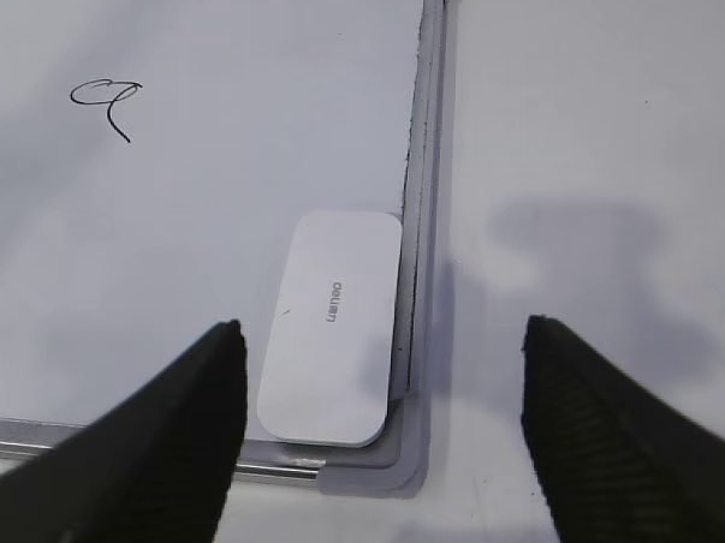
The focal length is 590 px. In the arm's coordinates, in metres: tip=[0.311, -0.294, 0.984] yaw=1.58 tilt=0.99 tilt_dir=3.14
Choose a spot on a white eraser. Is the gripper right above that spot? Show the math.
White eraser: pixel (331, 328)
Spot straight below the gripper: (365, 502)
Offset right in the image: about -0.018 m
Offset up in the image: about 0.075 m
Image right, in the arm's axes = (cos(yaw), sin(yaw)) = (cos(1.58), sin(1.58)) = (-0.009, 1.000)
Image up, in the arm's axes = (-sin(yaw), cos(yaw)) = (-1.000, -0.009)
Move = offset right * image right + offset up * image up = -0.018 * (-0.009, 1.000) + 0.075 * (-1.000, -0.009) = (-0.075, -0.019) m
Target = tip + move = (0.311, -0.294) + (-0.075, -0.019) = (0.236, -0.313) m
Length of the move = sqrt((-0.075)^2 + (-0.019)^2) = 0.077 m
Lined up (within 0.02 m)? 0.077 >= 0.02, so no
